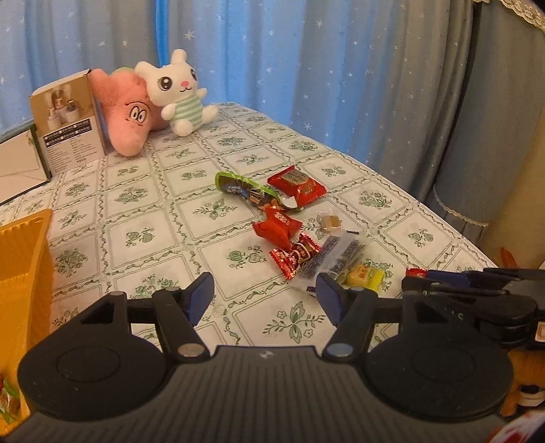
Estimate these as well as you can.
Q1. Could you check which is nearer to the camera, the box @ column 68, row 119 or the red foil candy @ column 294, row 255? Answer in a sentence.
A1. Between the box @ column 68, row 119 and the red foil candy @ column 294, row 255, the one more in the foreground is the red foil candy.

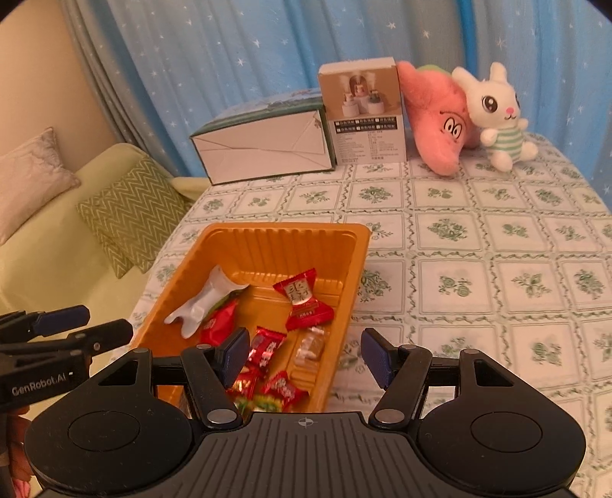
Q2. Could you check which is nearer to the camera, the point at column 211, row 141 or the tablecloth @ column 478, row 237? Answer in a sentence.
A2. Between the point at column 211, row 141 and the tablecloth @ column 478, row 237, the one more in the foreground is the tablecloth @ column 478, row 237.

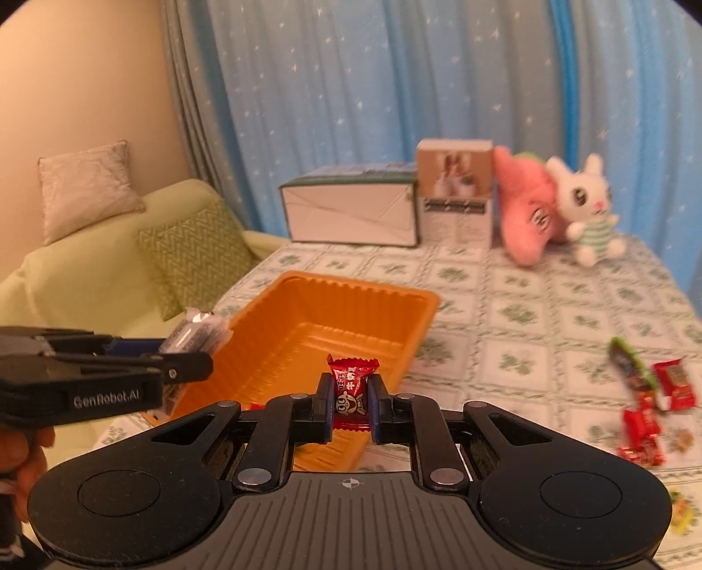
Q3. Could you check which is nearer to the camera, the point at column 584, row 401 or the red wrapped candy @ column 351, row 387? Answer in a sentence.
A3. Between the point at column 584, row 401 and the red wrapped candy @ column 351, row 387, the one more in the foreground is the red wrapped candy @ column 351, row 387.

